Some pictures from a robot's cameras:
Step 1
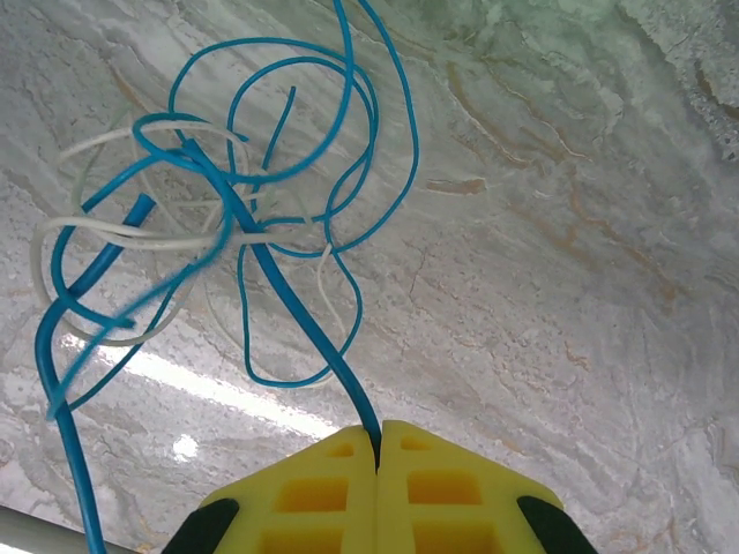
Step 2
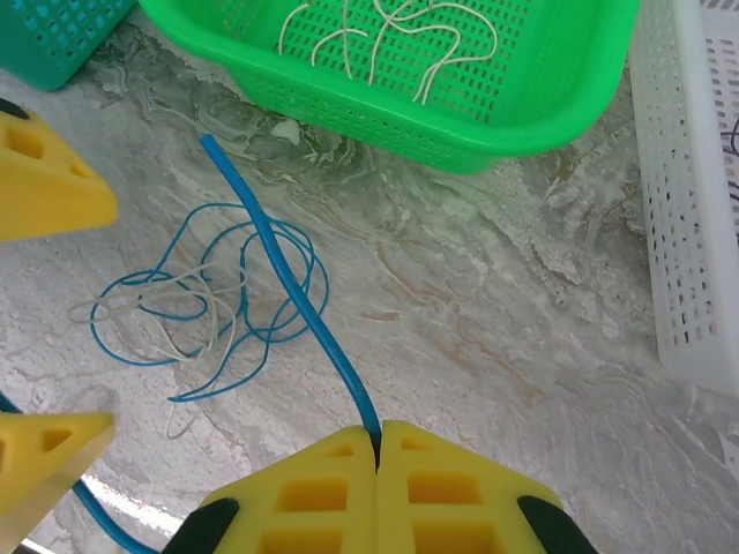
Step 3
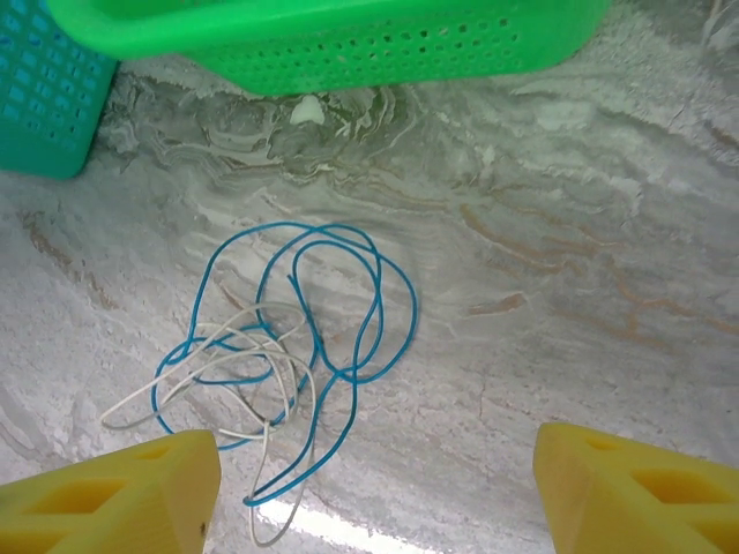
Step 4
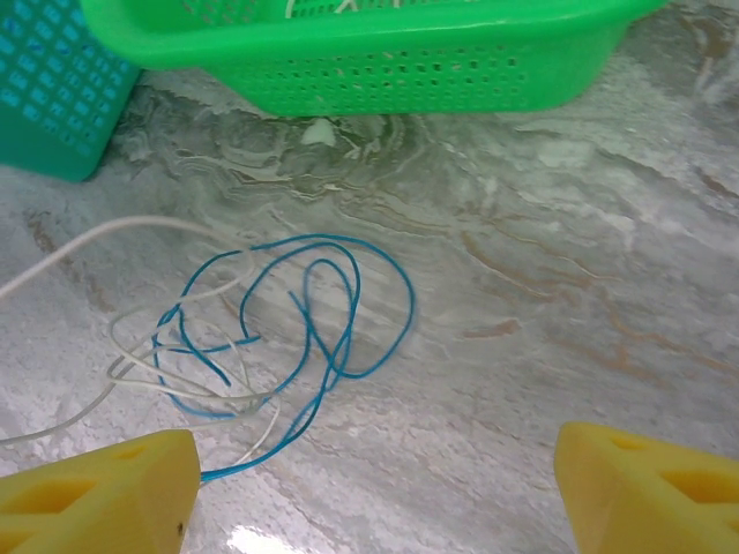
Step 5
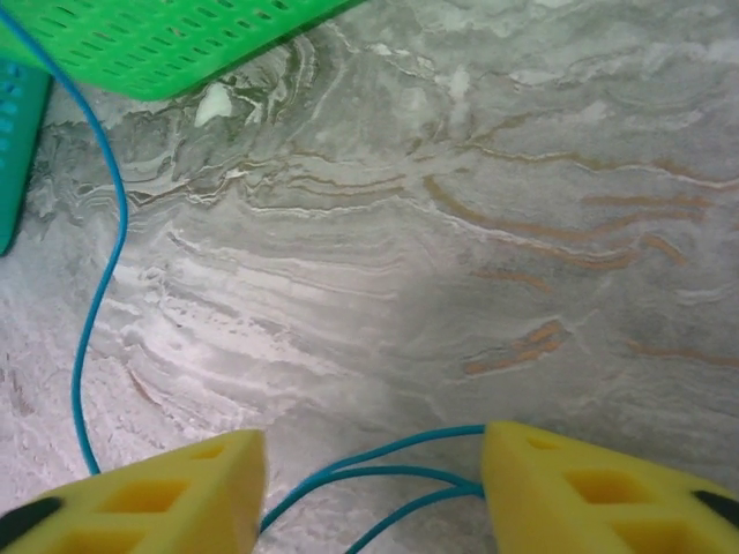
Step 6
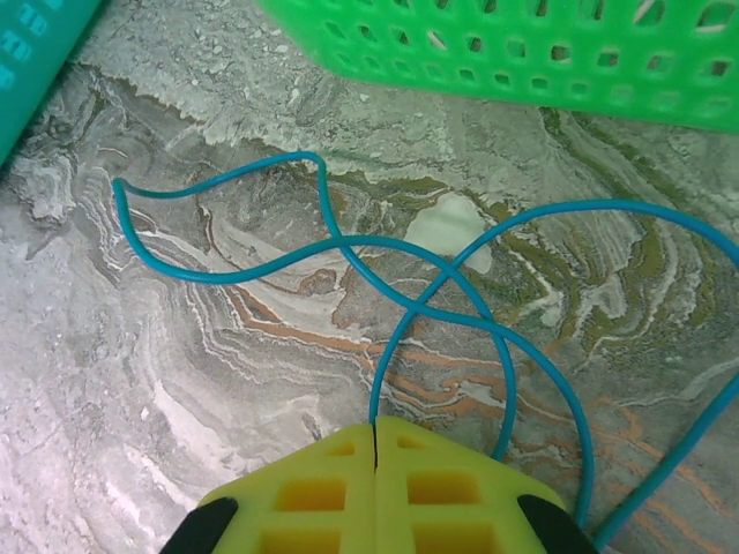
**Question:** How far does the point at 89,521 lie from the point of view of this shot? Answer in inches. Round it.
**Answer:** 4 inches or so.

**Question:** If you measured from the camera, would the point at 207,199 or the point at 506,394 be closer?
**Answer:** The point at 506,394 is nearer.

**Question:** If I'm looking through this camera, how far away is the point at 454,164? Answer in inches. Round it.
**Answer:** Looks like 4 inches.

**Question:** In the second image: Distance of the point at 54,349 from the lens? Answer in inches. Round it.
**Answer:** Estimated at 11 inches.

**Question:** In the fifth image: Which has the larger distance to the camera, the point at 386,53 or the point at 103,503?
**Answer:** Probably the point at 386,53.

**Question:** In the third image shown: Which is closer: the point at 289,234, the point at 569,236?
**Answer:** It looks like the point at 569,236 is nearer.

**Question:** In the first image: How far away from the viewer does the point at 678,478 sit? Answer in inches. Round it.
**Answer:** I'd say 8 inches.

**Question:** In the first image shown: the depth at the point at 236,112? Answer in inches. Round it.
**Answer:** Maybe 7 inches.

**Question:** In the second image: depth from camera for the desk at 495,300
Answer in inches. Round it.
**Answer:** About 11 inches.

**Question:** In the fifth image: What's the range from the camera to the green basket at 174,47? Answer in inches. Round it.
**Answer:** I'd say 6 inches.

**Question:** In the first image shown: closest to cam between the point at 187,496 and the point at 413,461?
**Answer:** Looks like the point at 413,461.

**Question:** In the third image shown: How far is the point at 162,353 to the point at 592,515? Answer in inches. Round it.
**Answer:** Close to 9 inches.

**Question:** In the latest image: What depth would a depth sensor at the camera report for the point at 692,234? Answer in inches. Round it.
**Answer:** It's about 3 inches away.

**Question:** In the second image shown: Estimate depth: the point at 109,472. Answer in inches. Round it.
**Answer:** Its depth is about 10 inches.

